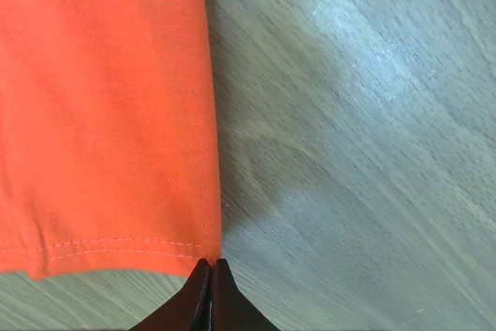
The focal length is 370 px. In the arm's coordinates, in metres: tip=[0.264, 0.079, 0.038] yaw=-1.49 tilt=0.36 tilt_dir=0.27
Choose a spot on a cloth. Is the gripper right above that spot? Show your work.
Cloth: pixel (71, 160)
Where the gripper would land: (217, 246)
Offset right in the picture ≈ -0.059 m
Offset up in the picture ≈ 0.037 m
Picture right, in the arm's axes = (cos(yaw), sin(yaw)) = (cos(-1.49), sin(-1.49)) = (0.081, -0.997)
Picture up, in the arm's axes = (-sin(yaw), cos(yaw)) = (0.997, 0.081)
Move = offset right × picture right + offset up × picture up = -0.059 × (0.081, -0.997) + 0.037 × (0.997, 0.081) = (0.032, 0.062) m
New position = tip + move = (0.264, 0.079) + (0.032, 0.062) = (0.296, 0.141) m
Distance to move = √(0.032² + 0.062²) = 0.070 m
Lined up (within 0.02 m)? 0.070 ≥ 0.02, so no
